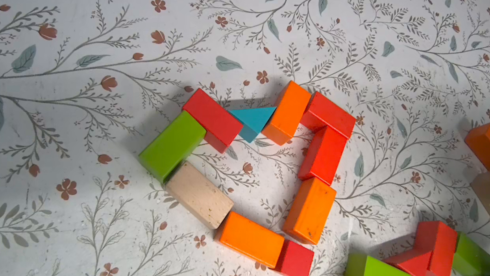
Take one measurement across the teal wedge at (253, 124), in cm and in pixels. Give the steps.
Real size ≈ 3.0 cm
Opposite edges: (252, 109), (254, 139)
Apparent size = √((254 - 252)² + (139 - 109)²) = 30 px
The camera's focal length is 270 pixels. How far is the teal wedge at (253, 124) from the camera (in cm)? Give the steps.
Depth = focal length × real size / apparent size = 270 × 3.0 / 30 = 27.0 cm
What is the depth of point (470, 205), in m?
0.377
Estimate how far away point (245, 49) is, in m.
0.326
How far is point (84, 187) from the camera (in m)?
0.243
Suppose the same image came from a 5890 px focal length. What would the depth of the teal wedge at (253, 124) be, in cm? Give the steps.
Depth = focal length × real size / apparent size = 5890 × 3.0 / 30 = 589.0 cm
